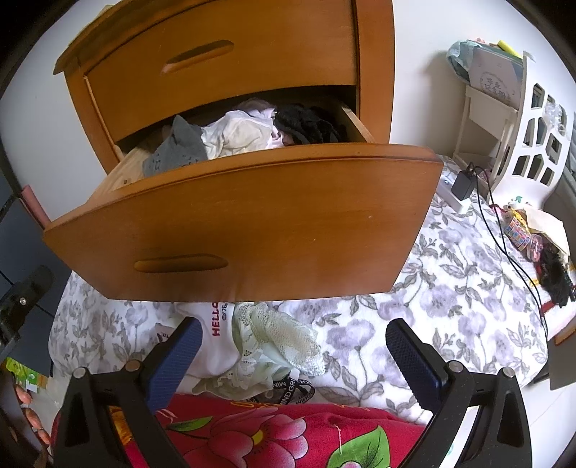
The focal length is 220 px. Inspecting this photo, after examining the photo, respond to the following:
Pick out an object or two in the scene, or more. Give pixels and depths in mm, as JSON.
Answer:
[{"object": "floral duvet", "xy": [450, 306], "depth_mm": 295}, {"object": "red flowered blanket", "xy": [270, 432], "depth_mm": 101}]

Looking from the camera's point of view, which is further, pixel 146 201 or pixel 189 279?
pixel 189 279

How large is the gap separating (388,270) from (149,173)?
0.362 meters

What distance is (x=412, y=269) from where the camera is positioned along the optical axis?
348 mm

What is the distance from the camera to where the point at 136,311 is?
358 mm

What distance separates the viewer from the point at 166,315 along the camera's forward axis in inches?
13.72

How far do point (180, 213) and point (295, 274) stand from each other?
0.097 metres

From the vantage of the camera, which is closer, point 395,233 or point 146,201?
point 146,201

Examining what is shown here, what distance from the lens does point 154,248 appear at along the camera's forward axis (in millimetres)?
149

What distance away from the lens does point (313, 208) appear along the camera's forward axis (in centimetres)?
12.2

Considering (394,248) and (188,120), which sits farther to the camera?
(188,120)

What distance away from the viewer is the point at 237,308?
216 mm

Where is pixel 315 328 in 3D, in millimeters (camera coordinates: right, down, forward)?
(35, 111, 311)

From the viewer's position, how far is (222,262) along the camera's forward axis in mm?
162

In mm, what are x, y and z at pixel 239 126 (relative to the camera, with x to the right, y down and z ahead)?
(-63, -155, 232)

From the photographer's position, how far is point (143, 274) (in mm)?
179

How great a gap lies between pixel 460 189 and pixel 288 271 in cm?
47.9

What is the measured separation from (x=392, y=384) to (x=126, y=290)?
367mm
